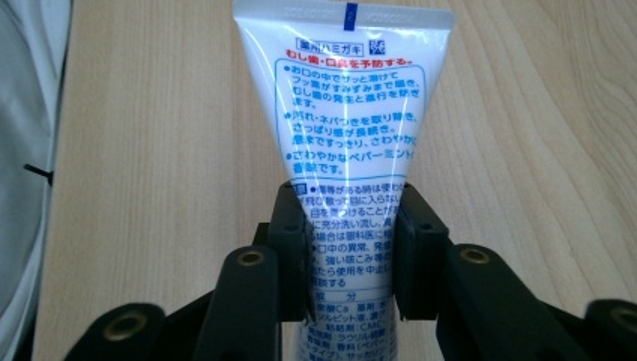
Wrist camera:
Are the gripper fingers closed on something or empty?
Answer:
They're closed around a white tube with printed text.
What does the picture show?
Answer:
A white tube with blue and red Japanese text sits between two black gripper fingers, with a light wood-grain surface behind it.
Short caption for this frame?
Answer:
Toothpaste tube between gripper jaws
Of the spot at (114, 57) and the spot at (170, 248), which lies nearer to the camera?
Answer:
spot at (170, 248)
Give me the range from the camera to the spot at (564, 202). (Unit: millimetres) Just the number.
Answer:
154
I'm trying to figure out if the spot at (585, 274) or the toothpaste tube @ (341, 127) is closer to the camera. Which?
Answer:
toothpaste tube @ (341, 127)
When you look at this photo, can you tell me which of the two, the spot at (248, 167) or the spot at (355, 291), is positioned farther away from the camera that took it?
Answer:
spot at (248, 167)
